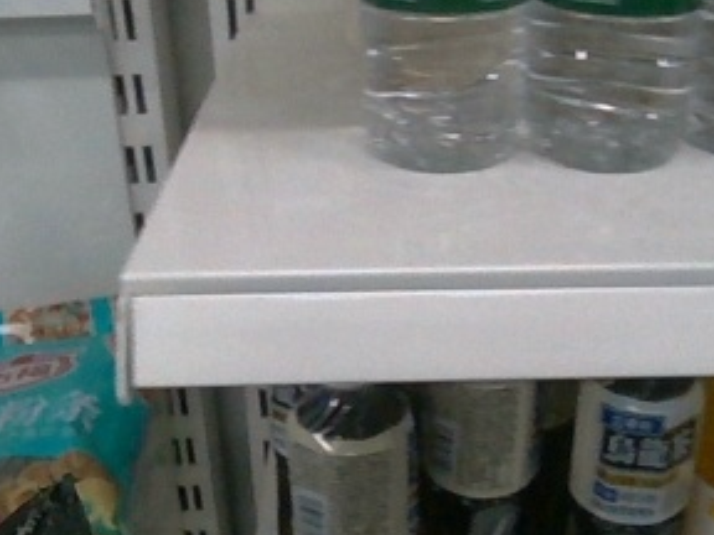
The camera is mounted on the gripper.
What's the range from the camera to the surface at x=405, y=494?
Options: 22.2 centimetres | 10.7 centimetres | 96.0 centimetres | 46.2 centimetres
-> 46.2 centimetres
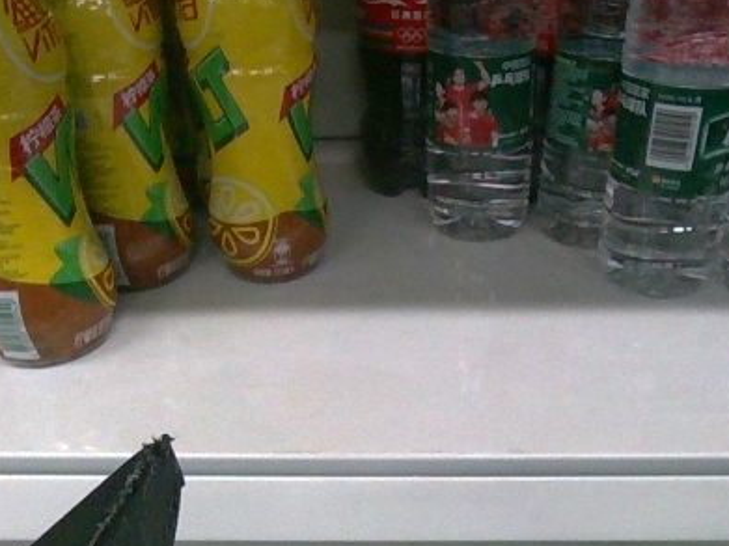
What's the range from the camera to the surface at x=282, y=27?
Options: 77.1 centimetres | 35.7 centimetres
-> 35.7 centimetres
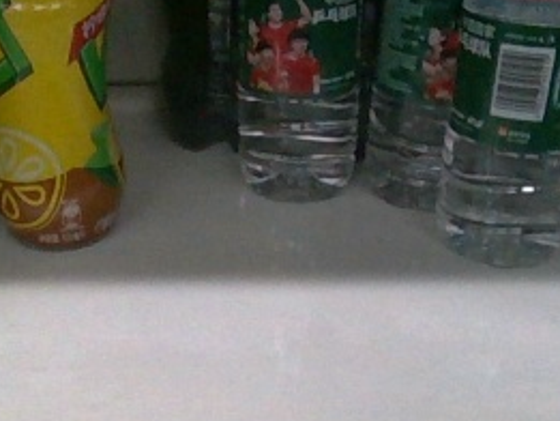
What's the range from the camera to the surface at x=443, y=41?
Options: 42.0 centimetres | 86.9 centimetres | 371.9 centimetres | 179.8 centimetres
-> 42.0 centimetres
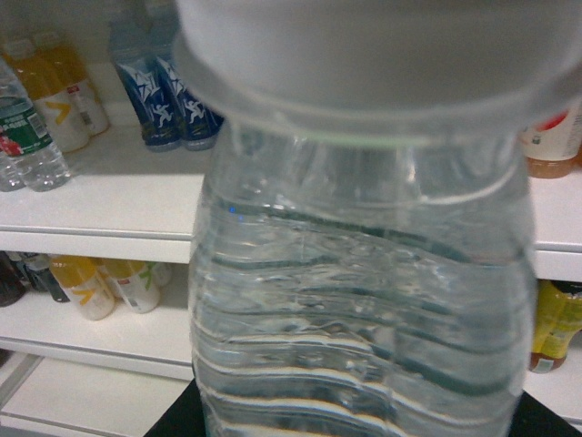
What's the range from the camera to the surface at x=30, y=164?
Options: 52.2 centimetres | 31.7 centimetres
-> 52.2 centimetres
